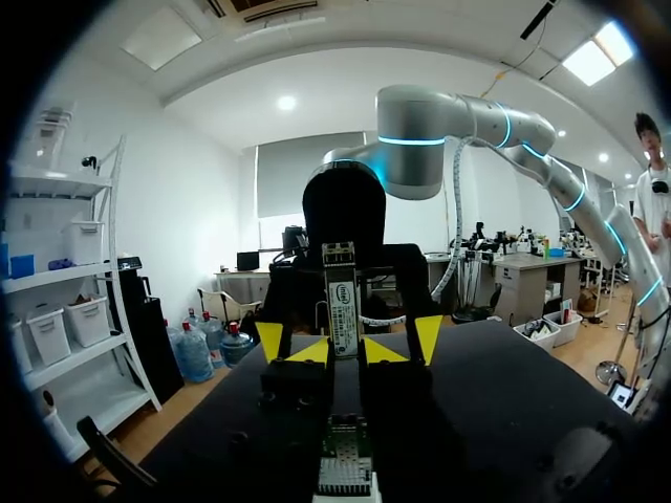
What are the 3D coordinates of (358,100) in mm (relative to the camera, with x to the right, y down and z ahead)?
(133, -1734, 2001)

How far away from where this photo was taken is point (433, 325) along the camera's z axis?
0.437 ft

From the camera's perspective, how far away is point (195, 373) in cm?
123.9

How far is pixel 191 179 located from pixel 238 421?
255.9 centimetres

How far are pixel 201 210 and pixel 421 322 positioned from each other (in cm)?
273.6

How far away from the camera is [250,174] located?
2.961 m

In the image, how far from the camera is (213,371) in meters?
1.380

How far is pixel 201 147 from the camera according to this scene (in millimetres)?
2021

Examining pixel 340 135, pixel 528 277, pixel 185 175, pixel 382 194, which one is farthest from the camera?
pixel 340 135

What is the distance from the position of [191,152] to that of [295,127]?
138.7 cm

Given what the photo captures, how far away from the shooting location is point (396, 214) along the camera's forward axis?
2800 mm

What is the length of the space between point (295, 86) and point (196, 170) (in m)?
1.453

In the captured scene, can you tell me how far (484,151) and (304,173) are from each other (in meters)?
2.719

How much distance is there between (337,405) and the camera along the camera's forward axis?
297 millimetres

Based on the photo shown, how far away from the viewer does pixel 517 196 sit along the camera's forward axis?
253.4cm

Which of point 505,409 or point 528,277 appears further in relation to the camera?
point 528,277

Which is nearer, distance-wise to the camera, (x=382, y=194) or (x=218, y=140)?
(x=382, y=194)

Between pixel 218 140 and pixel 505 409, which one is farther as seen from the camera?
pixel 218 140

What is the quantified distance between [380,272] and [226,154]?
10.918 feet

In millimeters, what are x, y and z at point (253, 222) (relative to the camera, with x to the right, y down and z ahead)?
(-1355, -491, 2998)

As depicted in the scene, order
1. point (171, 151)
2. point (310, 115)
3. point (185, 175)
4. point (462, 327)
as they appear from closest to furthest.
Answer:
point (462, 327) → point (171, 151) → point (185, 175) → point (310, 115)

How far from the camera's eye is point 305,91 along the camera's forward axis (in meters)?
1.762

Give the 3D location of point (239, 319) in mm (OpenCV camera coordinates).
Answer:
(-990, 584, 1826)
